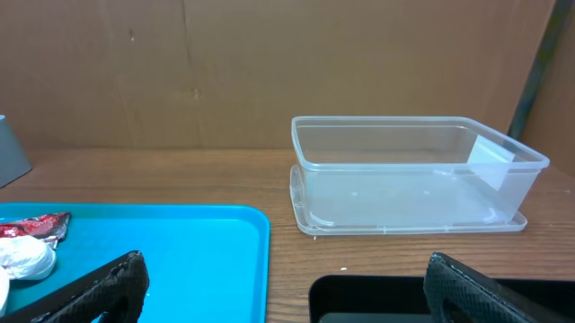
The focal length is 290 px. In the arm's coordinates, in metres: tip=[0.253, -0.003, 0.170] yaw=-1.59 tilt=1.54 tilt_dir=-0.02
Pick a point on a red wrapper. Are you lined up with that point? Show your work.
Red wrapper: pixel (47, 227)
Where the gripper would land, going straight down: below the image
Gap right in the image ≈ -0.294 m
Gap up in the image ≈ 0.212 m
Image right, in the arm's axes = (cos(yaw), sin(yaw)) = (cos(-1.59), sin(-1.59)) = (-0.019, -1.000)
Image up, in the arm's axes = (-sin(yaw), cos(yaw)) = (1.000, -0.019)
Move = gap right × image right + gap up × image up = -0.294 × (-0.019, -1.000) + 0.212 × (1.000, -0.019) = (0.218, 0.290) m
Target = tip + move = (0.253, -0.003) + (0.218, 0.290) = (0.471, 0.287) m
Length of the move = √(0.218² + 0.290²) = 0.363 m
Lined up (within 0.02 m)? 0.363 ≥ 0.02, so no
